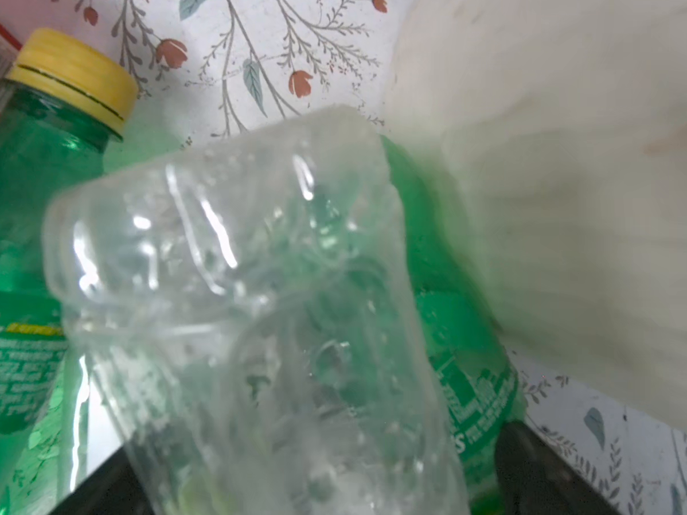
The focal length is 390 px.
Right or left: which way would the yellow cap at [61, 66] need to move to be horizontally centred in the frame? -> right
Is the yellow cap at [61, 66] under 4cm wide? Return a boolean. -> True
